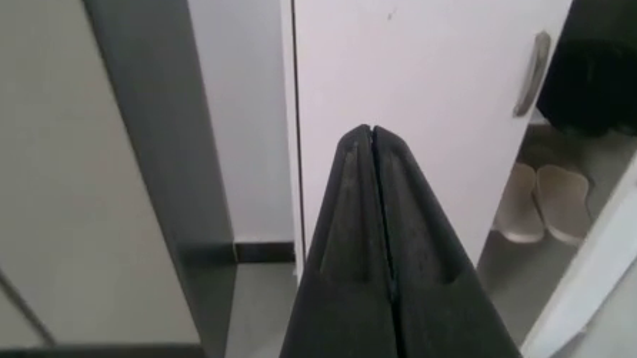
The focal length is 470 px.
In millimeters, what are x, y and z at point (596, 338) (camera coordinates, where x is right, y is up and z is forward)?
(633, -366, 1059)

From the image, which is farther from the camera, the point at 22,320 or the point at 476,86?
the point at 22,320

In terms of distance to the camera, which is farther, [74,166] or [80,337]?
[80,337]

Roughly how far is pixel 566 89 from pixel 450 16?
0.291m

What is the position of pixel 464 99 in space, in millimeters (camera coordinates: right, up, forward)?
(162, 90, 517)

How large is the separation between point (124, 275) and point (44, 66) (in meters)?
0.368

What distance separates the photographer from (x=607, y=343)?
1.057 meters

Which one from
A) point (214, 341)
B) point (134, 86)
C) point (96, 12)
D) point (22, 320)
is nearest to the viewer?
point (96, 12)

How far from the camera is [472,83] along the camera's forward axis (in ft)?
1.647

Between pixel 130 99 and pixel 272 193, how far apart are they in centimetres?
55.5

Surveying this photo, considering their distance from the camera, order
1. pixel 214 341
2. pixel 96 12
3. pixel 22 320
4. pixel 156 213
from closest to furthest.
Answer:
1. pixel 96 12
2. pixel 156 213
3. pixel 22 320
4. pixel 214 341

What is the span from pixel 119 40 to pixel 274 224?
2.276 ft

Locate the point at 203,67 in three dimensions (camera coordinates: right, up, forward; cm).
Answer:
(-20.7, 19.9, 83.4)

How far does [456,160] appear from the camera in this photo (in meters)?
0.580

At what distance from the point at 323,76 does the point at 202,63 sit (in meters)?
0.408

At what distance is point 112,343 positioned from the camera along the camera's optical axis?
88.1 centimetres

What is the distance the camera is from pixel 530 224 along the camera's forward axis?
0.765 metres

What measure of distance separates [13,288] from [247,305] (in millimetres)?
502

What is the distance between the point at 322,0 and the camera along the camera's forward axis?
0.435 meters

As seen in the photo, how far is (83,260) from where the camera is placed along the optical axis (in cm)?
70.4

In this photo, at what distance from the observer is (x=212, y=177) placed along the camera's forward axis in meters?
0.927

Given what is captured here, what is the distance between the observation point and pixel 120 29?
0.489m

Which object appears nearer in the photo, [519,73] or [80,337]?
[519,73]
